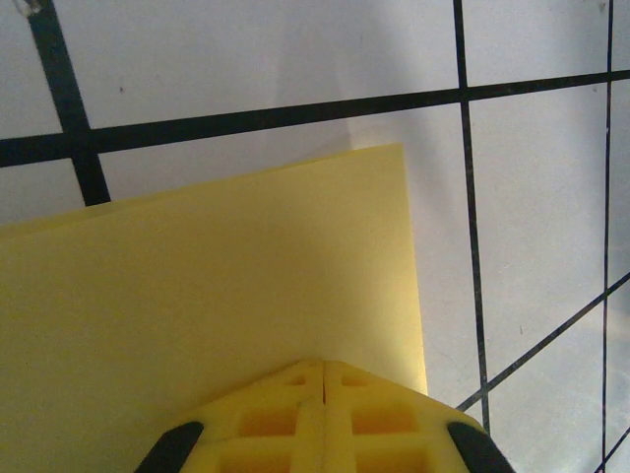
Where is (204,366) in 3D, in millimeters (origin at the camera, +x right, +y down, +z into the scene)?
(-22, 25, 77)

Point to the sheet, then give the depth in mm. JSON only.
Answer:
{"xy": [217, 286], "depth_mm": 76}

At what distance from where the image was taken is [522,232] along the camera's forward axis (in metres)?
0.139

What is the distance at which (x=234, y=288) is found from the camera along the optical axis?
79mm

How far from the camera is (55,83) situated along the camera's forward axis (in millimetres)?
60

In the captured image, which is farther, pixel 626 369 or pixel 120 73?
pixel 626 369

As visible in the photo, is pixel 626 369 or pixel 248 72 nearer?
pixel 248 72

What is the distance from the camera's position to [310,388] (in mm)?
76

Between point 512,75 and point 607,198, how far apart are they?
0.307 feet

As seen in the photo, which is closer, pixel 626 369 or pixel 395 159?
pixel 395 159

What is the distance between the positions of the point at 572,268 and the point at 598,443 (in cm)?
11.1

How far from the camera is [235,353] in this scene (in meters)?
0.080

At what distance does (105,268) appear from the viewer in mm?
65

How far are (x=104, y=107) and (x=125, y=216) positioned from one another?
18mm

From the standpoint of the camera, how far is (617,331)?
0.203m

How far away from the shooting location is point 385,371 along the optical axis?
0.106 meters

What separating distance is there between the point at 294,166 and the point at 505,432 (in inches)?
5.37

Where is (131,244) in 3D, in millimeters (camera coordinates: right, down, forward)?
(-31, 1, 67)
